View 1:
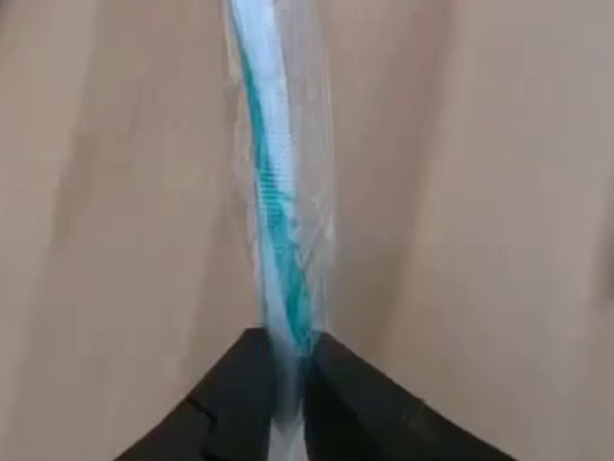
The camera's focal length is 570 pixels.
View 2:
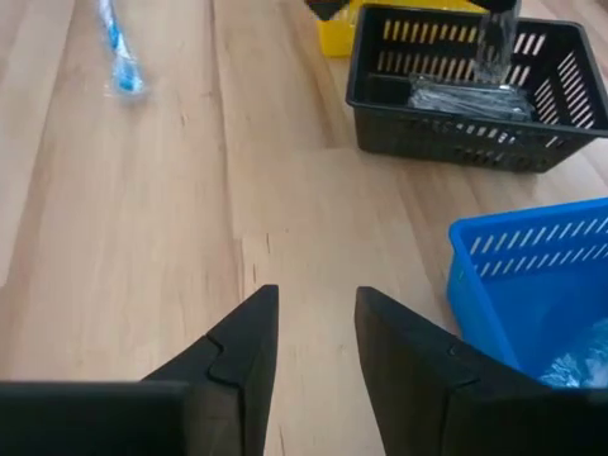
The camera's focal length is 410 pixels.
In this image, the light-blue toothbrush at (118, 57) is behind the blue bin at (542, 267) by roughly 9.6cm.
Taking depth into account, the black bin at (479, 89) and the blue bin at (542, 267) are 15.0cm apart.
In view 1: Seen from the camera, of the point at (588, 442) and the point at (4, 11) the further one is the point at (4, 11).
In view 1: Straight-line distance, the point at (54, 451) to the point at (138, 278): 5.1cm.
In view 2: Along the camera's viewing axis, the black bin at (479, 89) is 31.8cm out.
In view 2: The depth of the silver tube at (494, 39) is 29.8cm.
